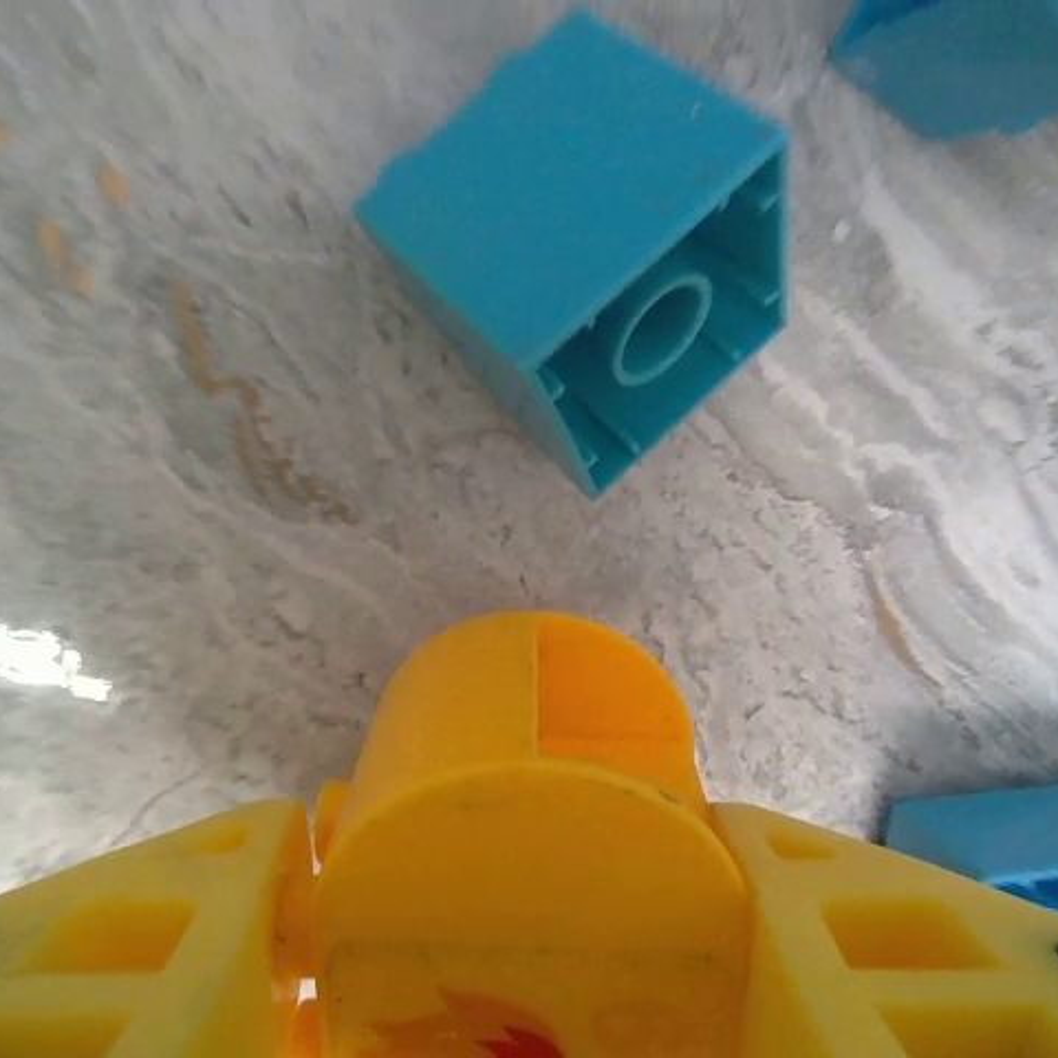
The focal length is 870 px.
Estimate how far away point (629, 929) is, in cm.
7.5
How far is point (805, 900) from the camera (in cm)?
6.8
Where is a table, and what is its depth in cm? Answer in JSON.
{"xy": [42, 441], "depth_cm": 9.6}
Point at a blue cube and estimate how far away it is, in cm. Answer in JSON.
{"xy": [591, 221], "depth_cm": 7.7}
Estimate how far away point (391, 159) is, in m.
0.097
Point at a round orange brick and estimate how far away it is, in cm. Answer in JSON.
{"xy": [527, 739], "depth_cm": 7.5}
